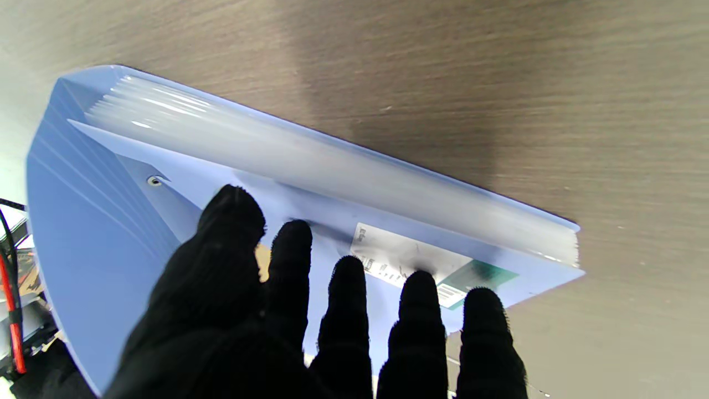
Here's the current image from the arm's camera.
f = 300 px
* **front-most of point (425, 144), point (615, 90):** Point (615, 90)
* **point (381, 78) camera range:** 11.3 cm
* **camera-to-point (545, 376) distance:** 27.3 cm
* **Distance (point (541, 34), point (545, 376)):** 30.6 cm
* **farther one between point (460, 149) and point (455, 20):** Point (460, 149)
* **point (541, 34) camera distance:** 8.4 cm
